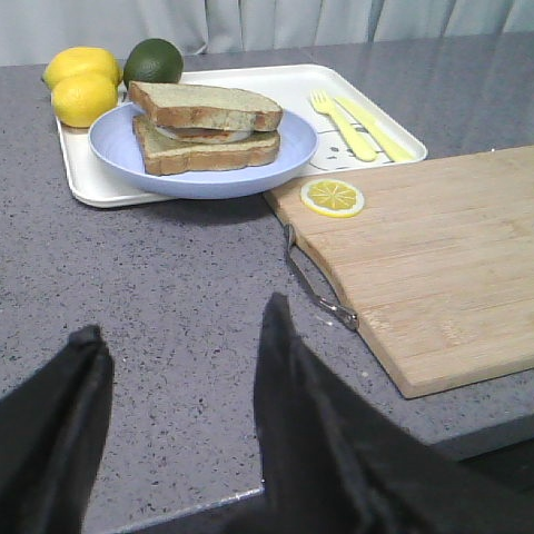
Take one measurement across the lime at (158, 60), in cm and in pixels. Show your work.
True size: about 7.0 cm
Edges: (124, 64), (183, 58)
Apparent size = sqrt((183 - 124)^2 + (64 - 58)^2) = 59 px
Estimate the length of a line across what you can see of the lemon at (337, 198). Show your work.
True size: about 5.7 cm
Edges: (300, 193), (364, 202)
Apparent size = sqrt((364 - 300)^2 + (202 - 193)^2) = 65 px
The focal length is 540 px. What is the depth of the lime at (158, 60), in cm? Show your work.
Distance = focal length * true size / apparent size = 540 * 7.0 / 59 = 64.1 cm
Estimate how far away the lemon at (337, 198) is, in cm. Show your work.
Distance = focal length * true size / apparent size = 540 * 5.7 / 65 = 47.4 cm
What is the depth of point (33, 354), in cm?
36.9
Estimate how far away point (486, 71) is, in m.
0.802
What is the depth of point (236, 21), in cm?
79.8
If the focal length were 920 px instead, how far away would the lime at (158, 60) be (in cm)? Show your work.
Distance = focal length * true size / apparent size = 920 * 7.0 / 59 = 109.2 cm
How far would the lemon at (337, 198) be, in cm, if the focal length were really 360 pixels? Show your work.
Distance = focal length * true size / apparent size = 360 * 5.7 / 65 = 31.6 cm
